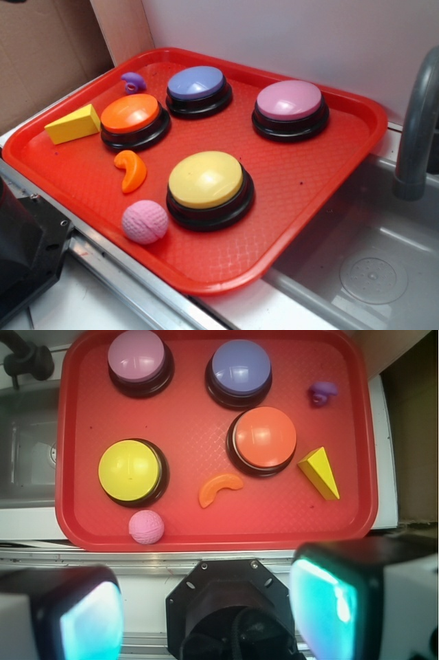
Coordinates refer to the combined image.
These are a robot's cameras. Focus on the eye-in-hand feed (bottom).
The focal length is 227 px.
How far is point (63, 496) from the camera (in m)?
0.272
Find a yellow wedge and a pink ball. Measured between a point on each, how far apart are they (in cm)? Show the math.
Yellow wedge: pixel (319, 471), depth: about 26.7 cm
Pink ball: pixel (146, 526), depth: about 25.3 cm
Offset in the image plane: about 21.2 cm
Depth offset = 26.7 - 25.3 = 1.4 cm
Straight-line distance = sqrt(offset in the image plane^2 + depth offset^2) = sqrt(21.2^2 + 1.4^2) = 21.2 cm
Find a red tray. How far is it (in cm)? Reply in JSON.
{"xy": [329, 516], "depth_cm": 29.3}
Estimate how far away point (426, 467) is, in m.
0.264
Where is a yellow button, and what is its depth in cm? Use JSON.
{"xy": [130, 471], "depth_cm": 25.3}
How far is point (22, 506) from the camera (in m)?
0.284
